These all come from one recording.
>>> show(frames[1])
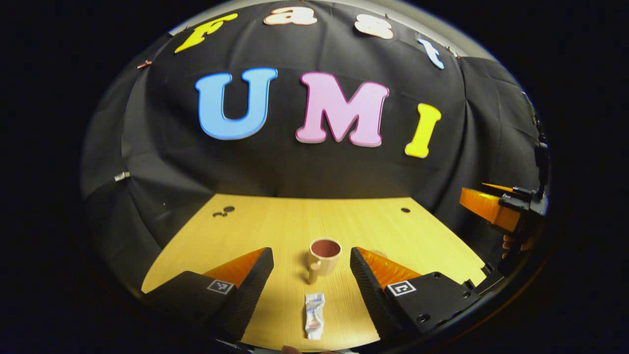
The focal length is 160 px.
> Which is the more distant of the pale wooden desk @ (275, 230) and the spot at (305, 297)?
the pale wooden desk @ (275, 230)
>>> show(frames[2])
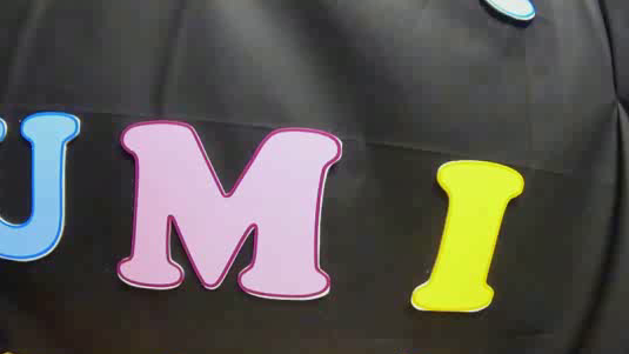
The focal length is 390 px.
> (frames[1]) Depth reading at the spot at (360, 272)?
10.4cm
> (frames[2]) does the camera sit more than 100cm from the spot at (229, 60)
no
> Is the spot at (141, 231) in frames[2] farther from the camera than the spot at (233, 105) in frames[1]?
yes
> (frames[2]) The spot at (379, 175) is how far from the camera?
59.7cm
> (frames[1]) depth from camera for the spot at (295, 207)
66.6cm
